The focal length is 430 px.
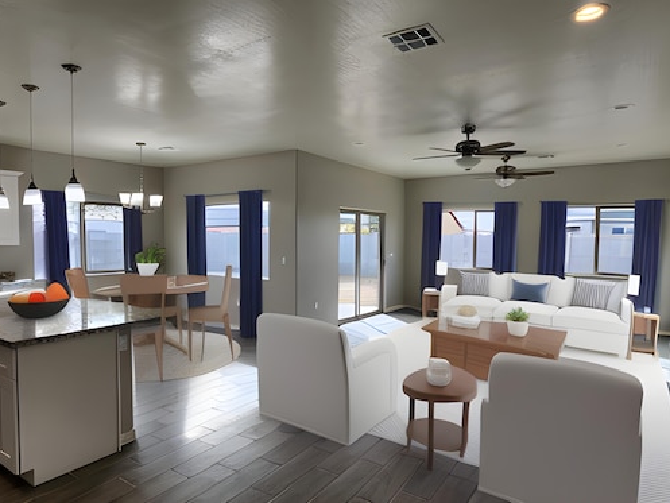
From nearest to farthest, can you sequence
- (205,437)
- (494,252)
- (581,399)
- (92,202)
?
(581,399), (205,437), (92,202), (494,252)

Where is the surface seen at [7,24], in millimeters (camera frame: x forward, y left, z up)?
(2400, 1906, 1317)

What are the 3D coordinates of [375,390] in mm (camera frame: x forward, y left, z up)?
(3392, -314, -1097)

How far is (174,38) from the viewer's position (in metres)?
2.58

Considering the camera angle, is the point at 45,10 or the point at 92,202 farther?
the point at 92,202

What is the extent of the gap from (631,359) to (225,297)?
5107 millimetres

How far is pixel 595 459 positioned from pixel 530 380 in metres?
0.46

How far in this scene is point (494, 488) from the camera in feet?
8.20

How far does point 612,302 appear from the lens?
6.15 meters

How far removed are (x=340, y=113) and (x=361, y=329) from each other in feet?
12.5

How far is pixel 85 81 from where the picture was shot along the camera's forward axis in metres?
3.29

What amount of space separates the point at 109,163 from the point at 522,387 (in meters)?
6.80

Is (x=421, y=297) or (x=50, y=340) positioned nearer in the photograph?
(x=50, y=340)

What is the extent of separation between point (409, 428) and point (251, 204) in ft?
13.7

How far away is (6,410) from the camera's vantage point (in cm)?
247

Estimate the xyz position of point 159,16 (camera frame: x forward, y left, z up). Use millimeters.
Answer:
(2320, 972, 1297)

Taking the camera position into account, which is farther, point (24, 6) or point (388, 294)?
point (388, 294)

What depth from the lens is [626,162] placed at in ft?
22.9

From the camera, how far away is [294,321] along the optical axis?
128 inches

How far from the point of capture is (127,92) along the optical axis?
3.56 m

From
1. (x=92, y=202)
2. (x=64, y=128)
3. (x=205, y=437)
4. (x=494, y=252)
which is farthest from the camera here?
(x=494, y=252)

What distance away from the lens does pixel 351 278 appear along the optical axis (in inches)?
301

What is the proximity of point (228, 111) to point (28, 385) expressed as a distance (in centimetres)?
284
